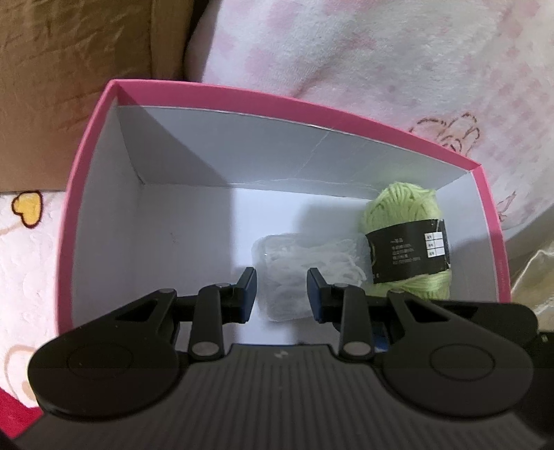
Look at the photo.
1. Which has the larger distance to the camera, pixel (73, 162) or pixel (325, 338)?
Between pixel (325, 338) and pixel (73, 162), the one that lies farther from the camera is pixel (325, 338).
2. What's the z-distance of pixel (262, 327) from the camera? Give it in mm.
The distance between the camera and pixel (262, 327) comes out to 179 millimetres.
3. What's the distance from my viewpoint to pixel (453, 148)? Give it in mm.
Along the camera's viewing axis, pixel (453, 148) is 181 millimetres out.
4. How far does pixel (147, 191) sit from pixel (325, 338)? Give it in mm.
Straight-line distance, pixel (325, 338) to pixel (147, 191): 184 millimetres.
5. How far from the camera would you say pixel (147, 191) is? Give it in mm.
Seen from the camera, pixel (147, 191) lies at a depth of 179 millimetres.
